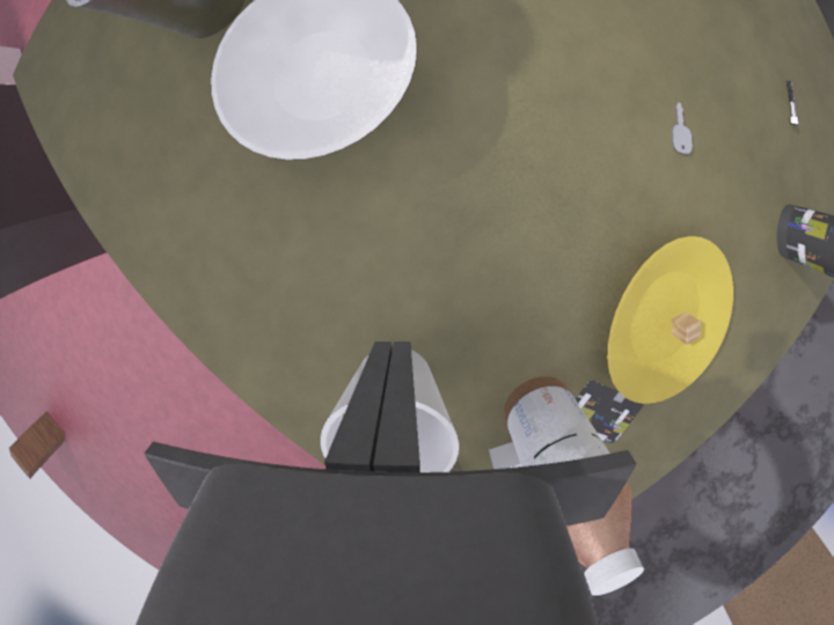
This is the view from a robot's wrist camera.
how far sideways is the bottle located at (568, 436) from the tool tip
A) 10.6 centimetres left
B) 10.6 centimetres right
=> B) 10.6 centimetres right
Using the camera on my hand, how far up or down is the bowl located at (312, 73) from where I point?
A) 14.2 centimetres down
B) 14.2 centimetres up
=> B) 14.2 centimetres up
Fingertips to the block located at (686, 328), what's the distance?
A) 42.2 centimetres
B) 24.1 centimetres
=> B) 24.1 centimetres
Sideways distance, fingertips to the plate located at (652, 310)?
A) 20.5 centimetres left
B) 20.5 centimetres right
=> B) 20.5 centimetres right
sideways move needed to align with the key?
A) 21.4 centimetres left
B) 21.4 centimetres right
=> B) 21.4 centimetres right
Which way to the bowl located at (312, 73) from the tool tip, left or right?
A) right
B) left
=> B) left
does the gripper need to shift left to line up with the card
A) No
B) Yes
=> A) No
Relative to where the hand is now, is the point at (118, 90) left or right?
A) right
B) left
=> B) left
